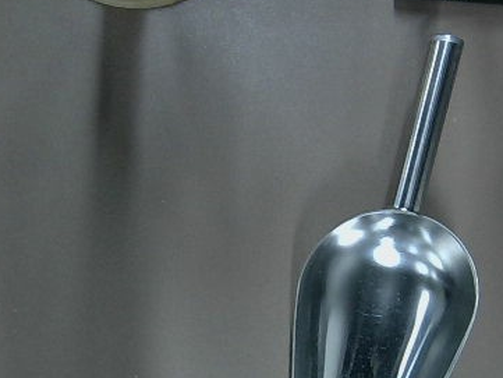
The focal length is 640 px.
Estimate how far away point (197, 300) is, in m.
0.389
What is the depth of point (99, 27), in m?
0.392
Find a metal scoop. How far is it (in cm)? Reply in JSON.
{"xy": [388, 290], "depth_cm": 35.4}
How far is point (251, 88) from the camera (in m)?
0.392
